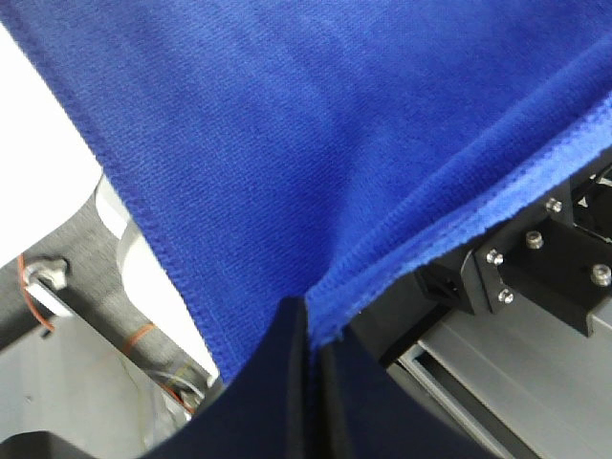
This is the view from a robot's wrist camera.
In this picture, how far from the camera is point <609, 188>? ~16.4 in
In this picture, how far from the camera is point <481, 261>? ~11.0 in
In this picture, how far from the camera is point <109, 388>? ~36.4 in
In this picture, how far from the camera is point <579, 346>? ~13.4 in
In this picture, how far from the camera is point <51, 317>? ~37.7 in
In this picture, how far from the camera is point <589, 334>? ~10.3 in
